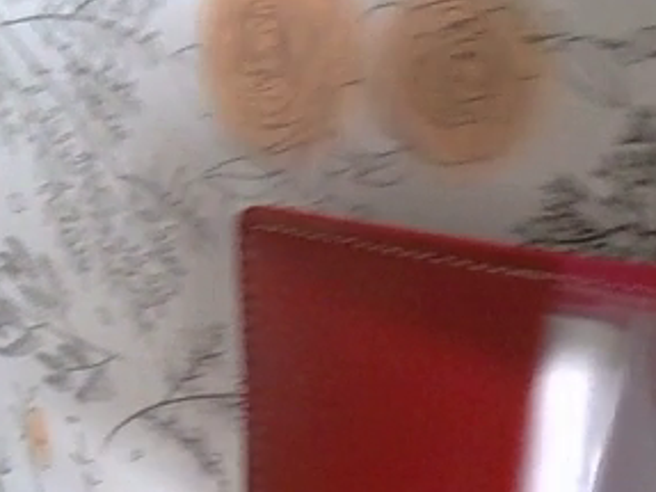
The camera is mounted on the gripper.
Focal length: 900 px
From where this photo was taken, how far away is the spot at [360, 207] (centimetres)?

15.1

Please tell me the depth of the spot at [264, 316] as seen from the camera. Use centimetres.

15.6

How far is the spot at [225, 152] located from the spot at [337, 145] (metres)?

0.030

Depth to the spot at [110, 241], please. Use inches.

8.2

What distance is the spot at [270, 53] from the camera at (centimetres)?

16.4

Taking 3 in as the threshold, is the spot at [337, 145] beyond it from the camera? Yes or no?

Yes.

